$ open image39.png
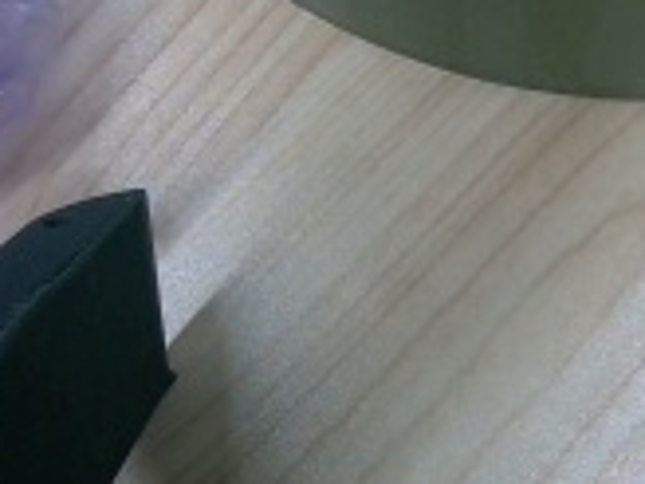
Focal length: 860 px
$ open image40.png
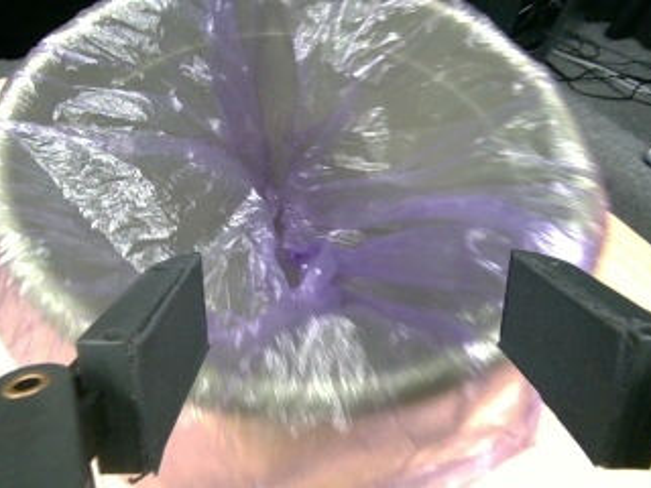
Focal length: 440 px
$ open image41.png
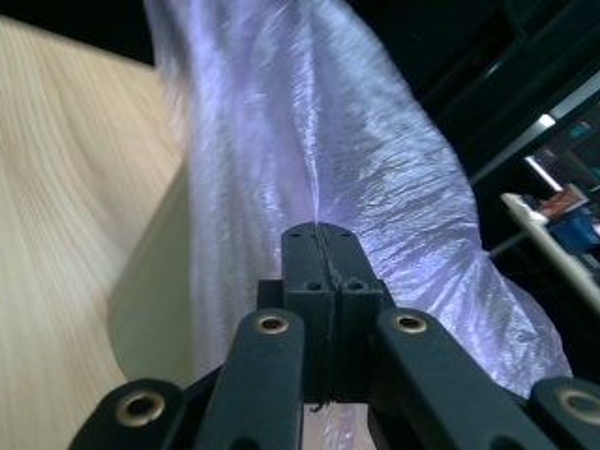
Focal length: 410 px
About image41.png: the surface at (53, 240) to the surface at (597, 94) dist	2.14 meters
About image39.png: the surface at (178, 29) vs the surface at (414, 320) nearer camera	The surface at (414, 320)
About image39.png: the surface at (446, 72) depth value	0.12 meters
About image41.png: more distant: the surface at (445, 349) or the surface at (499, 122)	The surface at (499, 122)
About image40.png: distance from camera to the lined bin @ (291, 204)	0.30 meters
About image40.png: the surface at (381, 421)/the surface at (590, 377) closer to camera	The surface at (590, 377)
